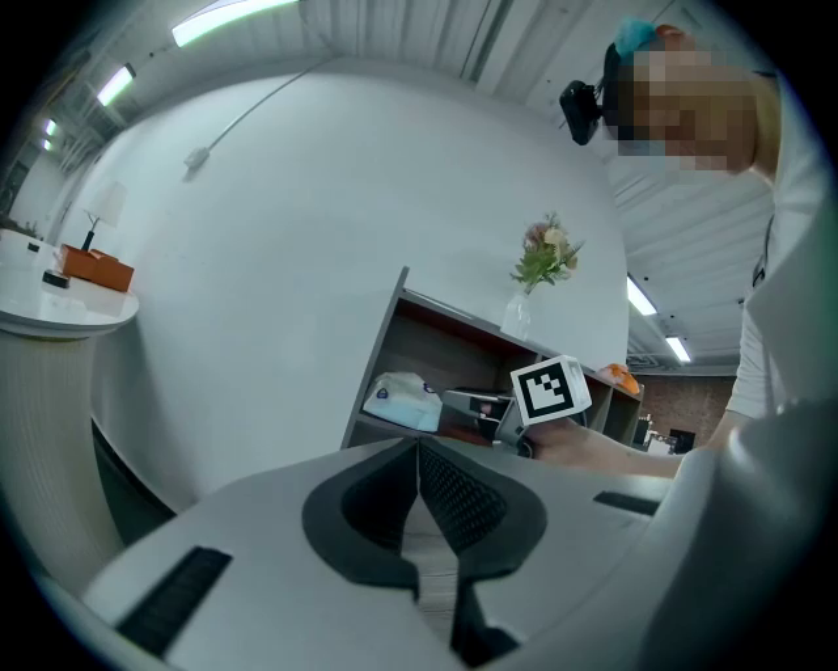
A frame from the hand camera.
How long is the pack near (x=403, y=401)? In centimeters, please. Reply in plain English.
The longest measurement of the pack near (x=403, y=401) is around 12.6 centimetres.

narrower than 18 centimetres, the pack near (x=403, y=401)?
yes

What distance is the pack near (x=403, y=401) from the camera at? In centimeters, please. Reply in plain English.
The range from the camera to the pack near (x=403, y=401) is 31.8 centimetres.

